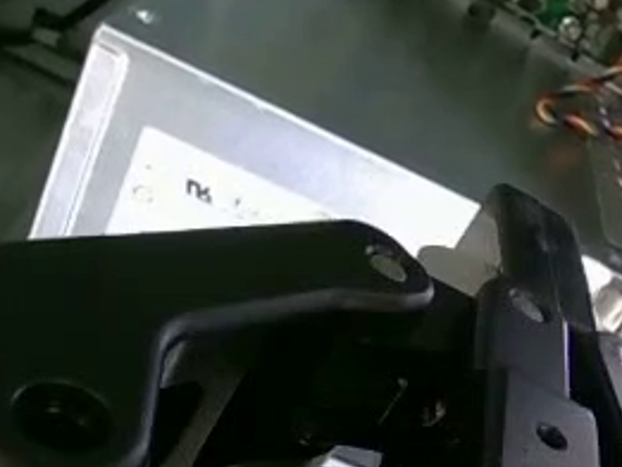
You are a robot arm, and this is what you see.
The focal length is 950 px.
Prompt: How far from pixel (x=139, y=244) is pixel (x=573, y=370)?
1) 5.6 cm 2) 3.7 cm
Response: 1

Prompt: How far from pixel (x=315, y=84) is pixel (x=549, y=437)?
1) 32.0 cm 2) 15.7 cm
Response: 2

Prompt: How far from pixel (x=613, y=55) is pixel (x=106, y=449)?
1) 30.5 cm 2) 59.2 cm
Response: 1

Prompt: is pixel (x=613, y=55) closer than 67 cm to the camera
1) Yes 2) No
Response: 1

